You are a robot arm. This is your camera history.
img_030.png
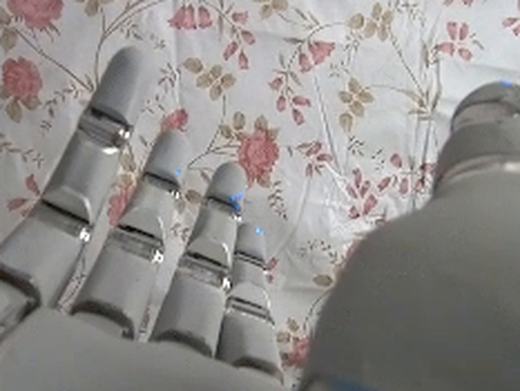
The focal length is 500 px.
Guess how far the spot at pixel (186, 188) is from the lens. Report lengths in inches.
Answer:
26.6 inches.
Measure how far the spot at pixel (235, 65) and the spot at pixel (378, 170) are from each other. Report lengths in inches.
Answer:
9.8 inches.
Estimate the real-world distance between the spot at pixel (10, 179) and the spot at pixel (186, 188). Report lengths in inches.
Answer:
8.9 inches.
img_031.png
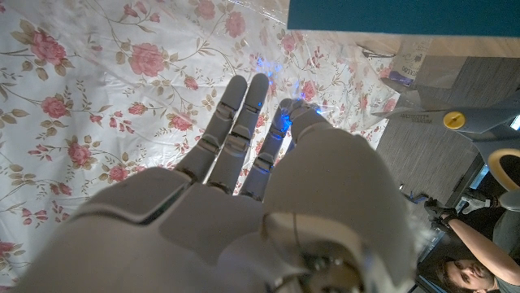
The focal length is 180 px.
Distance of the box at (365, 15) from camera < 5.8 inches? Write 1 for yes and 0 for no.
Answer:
1
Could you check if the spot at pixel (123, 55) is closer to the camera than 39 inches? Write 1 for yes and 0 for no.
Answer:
1
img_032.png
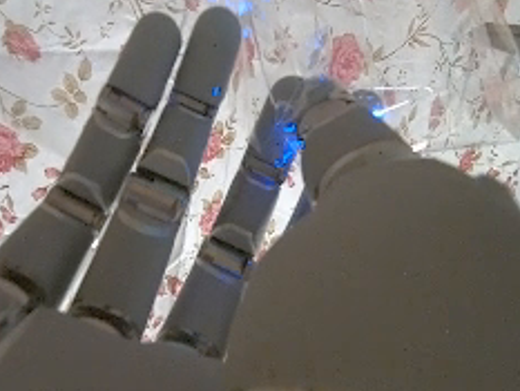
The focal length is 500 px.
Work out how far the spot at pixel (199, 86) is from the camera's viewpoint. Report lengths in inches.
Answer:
5.2 inches.
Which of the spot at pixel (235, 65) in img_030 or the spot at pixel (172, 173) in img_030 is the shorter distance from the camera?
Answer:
The spot at pixel (172, 173) in img_030.
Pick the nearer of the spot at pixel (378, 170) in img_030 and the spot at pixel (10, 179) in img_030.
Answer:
The spot at pixel (10, 179) in img_030.
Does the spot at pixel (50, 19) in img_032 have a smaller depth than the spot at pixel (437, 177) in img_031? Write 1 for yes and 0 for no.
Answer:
1
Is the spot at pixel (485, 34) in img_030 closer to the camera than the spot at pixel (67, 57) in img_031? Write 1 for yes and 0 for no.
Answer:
0
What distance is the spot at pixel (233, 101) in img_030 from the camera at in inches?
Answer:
27.0 inches.
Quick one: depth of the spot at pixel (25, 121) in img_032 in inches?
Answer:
23.8 inches.
